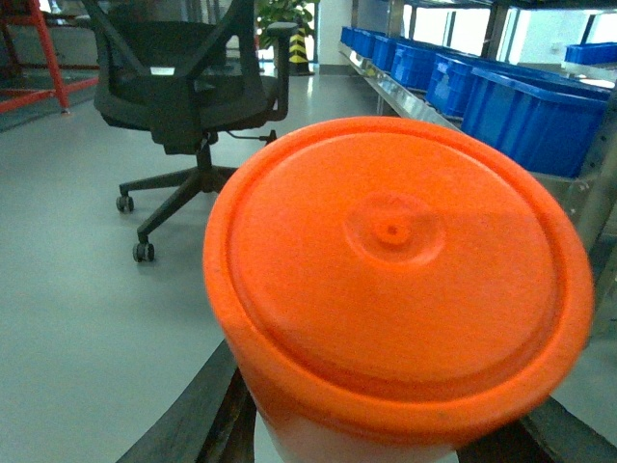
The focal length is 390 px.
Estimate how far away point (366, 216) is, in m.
0.06
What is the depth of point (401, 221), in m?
0.06
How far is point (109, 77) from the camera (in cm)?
101.8
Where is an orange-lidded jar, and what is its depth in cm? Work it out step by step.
Position in the image: (395, 280)
Edge pixels: (326, 121), (471, 440)
Size in the image = √((471 − 326)² + (440 − 121)²) = 350 px
True size ≈ 5.7 cm
Depth = focal length × true size ÷ size in the image = 390 × 5.7 ÷ 350 = 6.4 cm
